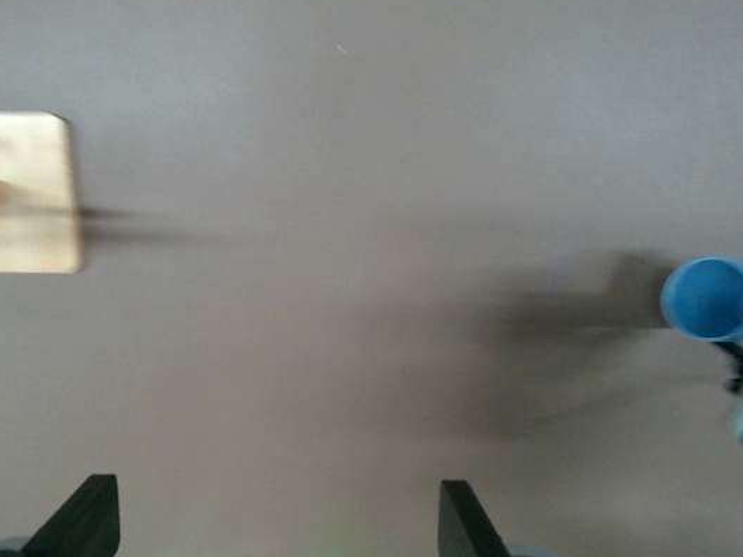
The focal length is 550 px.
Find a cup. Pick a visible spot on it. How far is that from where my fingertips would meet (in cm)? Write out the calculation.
Where the fingertips would meet: at (279, 510), depth ≈ 16.4 cm
Cup: at (709, 298), depth ≈ 53.2 cm
Forward = object depth − fingertip depth = 53.2 − 16.4 = 36.8 cm
Right of the fingertips ≈ 40.0 cm
Down from the fingertips ≈ -6.8 cm
Total distance = √(forward² + right² + down²) = √(36.8² + 40.0² + (-6.8)²) = 54.8 cm
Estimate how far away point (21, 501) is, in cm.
66.5
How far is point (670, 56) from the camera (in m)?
0.528
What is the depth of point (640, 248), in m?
0.579
